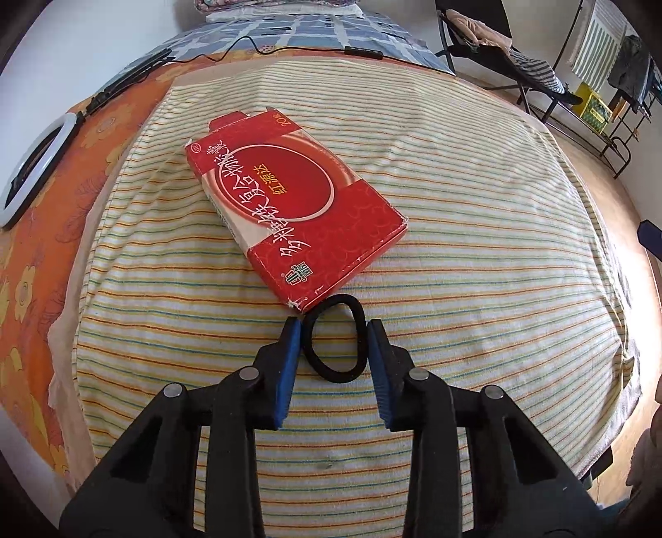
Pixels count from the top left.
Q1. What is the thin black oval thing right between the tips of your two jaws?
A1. It is a black ring-shaped loop.

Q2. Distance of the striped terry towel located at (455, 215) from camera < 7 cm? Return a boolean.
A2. False

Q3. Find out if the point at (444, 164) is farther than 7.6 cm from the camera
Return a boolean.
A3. True

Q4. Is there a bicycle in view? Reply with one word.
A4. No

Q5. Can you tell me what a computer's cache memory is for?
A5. It keeps frequently used data close to the processor so that it can be reached faster.

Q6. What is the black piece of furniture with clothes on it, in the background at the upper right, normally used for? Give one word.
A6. Sitting

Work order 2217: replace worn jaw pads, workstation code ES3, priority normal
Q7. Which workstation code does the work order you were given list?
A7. Workstation code ES3

